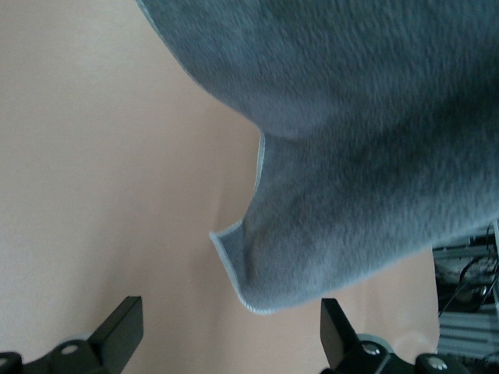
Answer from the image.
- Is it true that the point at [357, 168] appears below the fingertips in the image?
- No.
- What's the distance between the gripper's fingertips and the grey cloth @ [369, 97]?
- The grey cloth sits 124 millimeters from the gripper's fingertips.
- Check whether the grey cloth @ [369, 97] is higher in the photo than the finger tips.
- Yes.
